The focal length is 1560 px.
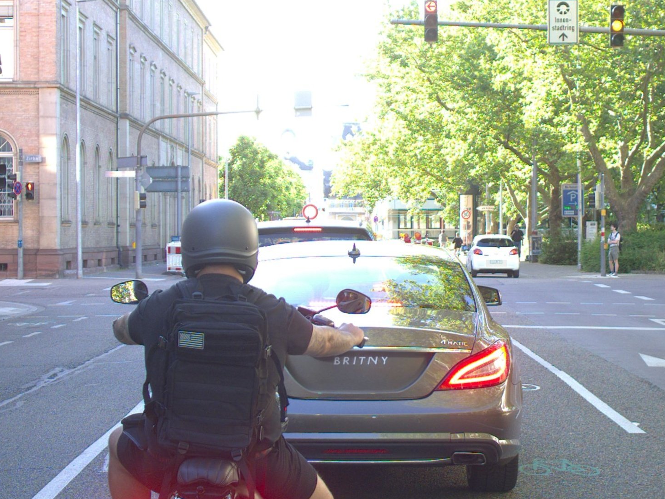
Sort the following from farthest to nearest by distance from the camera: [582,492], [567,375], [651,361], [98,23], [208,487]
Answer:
[98,23] → [651,361] → [567,375] → [582,492] → [208,487]

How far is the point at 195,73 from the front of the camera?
79.9 m

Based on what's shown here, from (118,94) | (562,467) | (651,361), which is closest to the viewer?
(562,467)

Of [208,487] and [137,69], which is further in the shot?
[137,69]

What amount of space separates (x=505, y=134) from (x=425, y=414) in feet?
210

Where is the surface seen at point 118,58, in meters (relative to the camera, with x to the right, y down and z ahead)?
(-7.85, -6.96, 57.54)

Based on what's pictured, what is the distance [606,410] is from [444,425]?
5.75 m

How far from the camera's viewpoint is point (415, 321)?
8108 millimetres

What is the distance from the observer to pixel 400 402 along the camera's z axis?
25.8ft

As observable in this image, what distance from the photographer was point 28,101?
48.5 meters

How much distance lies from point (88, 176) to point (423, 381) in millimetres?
44595

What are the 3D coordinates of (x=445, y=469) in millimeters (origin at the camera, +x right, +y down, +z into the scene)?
(577, 1113, 7977)

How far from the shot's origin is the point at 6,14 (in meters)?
48.6

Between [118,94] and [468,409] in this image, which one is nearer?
[468,409]

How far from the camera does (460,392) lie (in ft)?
26.2

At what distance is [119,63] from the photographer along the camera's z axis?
57.7m

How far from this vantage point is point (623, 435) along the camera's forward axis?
11.7m

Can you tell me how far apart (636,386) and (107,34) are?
42510mm

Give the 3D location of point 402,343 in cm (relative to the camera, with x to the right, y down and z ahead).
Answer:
(35, 47, 794)

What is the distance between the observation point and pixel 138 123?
60.9 metres

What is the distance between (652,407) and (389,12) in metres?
62.9

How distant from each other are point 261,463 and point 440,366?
10.2 ft
